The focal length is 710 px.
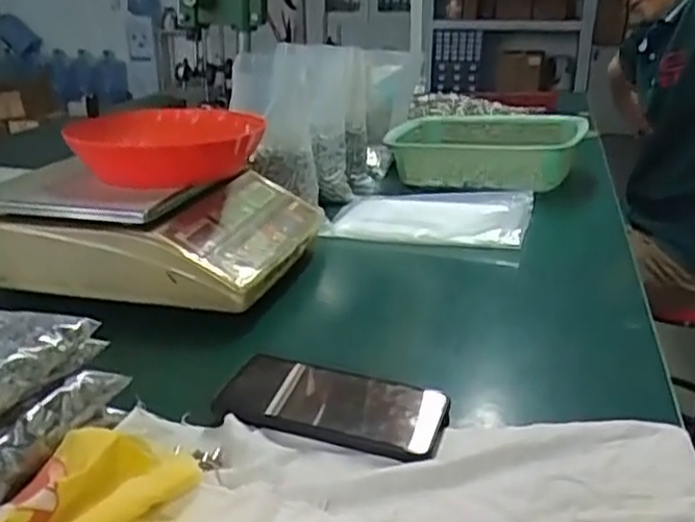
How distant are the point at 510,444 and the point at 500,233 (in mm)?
404

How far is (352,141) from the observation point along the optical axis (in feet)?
3.64

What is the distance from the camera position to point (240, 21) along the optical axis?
4.824 feet

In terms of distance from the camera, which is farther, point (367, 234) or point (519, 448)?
point (367, 234)

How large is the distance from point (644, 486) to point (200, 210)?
19.23 inches

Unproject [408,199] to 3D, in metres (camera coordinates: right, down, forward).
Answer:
(0.087, -0.087, 1.001)

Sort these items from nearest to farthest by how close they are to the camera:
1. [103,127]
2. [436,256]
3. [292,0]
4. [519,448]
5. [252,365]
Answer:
[519,448]
[252,365]
[103,127]
[436,256]
[292,0]

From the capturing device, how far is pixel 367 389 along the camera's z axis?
535mm

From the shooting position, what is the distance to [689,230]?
4.495 ft

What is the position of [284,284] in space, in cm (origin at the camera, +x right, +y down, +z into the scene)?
(-7.6, 2.9, 86.5)

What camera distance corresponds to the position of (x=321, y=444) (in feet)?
1.60

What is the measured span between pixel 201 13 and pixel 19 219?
0.92 m

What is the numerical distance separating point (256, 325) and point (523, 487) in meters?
0.48

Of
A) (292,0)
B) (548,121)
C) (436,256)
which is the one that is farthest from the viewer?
(292,0)

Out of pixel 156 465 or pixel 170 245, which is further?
pixel 170 245

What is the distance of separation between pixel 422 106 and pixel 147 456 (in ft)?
3.93

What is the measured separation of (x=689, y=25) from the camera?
115.4 cm

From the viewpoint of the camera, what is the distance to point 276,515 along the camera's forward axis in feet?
1.36

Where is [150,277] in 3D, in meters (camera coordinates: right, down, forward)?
(-0.182, 0.015, 0.656)

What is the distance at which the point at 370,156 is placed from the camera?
1164mm

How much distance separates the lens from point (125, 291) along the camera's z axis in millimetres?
672

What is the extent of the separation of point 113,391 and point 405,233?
47.6cm

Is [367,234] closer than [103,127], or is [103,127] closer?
[103,127]
